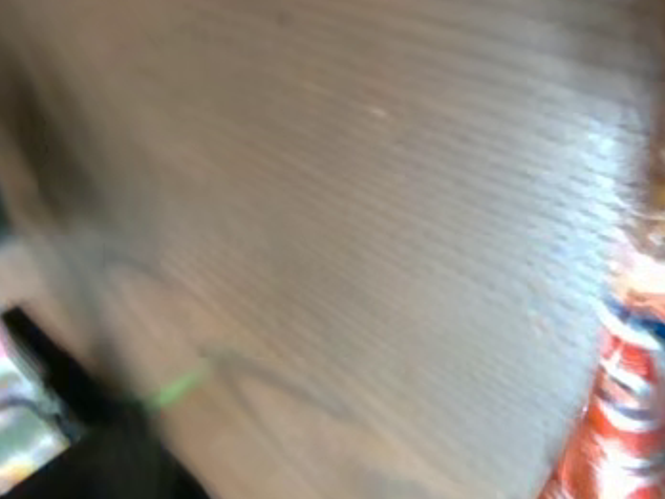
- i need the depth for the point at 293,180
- Roughly 190 millimetres from the viewpoint.
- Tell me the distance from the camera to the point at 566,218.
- About 125 millimetres.
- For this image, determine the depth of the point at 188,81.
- Its depth is about 207 millimetres.
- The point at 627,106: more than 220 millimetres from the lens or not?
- No.
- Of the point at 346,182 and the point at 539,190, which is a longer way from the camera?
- That's the point at 346,182.
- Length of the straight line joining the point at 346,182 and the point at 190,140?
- Just about 78 millimetres.
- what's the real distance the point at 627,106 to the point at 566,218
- The distance is about 29 millimetres.
